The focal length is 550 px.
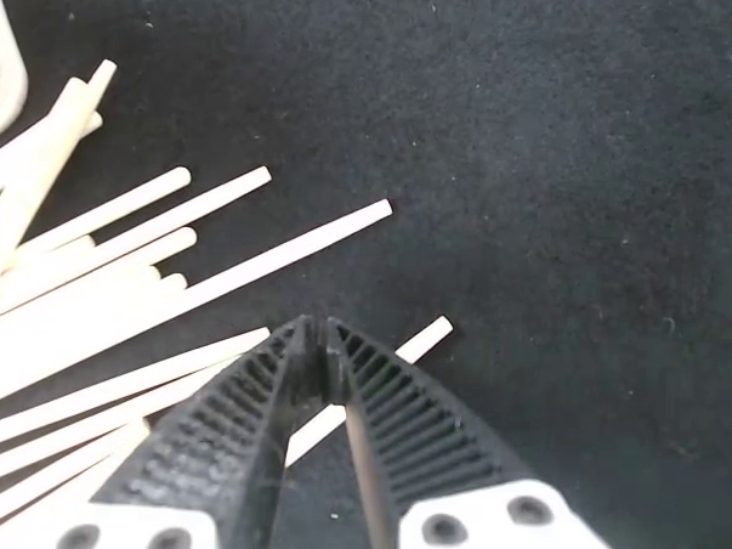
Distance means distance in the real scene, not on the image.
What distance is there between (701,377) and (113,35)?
19.7cm

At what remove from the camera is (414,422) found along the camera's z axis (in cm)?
9.8

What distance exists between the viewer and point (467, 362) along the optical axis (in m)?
0.148

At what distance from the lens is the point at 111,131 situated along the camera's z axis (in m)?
0.168

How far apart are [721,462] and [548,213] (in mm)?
75

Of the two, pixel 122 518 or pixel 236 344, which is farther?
pixel 236 344

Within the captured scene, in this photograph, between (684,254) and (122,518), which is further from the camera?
(684,254)

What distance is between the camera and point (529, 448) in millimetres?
144

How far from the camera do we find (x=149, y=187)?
0.163m

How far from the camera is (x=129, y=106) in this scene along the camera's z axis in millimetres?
169

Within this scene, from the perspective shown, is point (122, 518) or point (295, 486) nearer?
point (122, 518)

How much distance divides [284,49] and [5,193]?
0.095m

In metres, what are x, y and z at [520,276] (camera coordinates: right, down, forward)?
(0.042, 0.000, 0.150)

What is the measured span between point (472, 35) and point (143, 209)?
0.110m

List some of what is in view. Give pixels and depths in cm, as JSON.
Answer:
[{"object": "chopsticks", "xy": [124, 283], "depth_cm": 15.8}]

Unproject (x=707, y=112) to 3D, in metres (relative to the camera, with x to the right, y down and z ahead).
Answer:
(0.093, -0.044, 0.151)

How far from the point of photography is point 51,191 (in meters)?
0.167

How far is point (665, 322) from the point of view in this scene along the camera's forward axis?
145mm
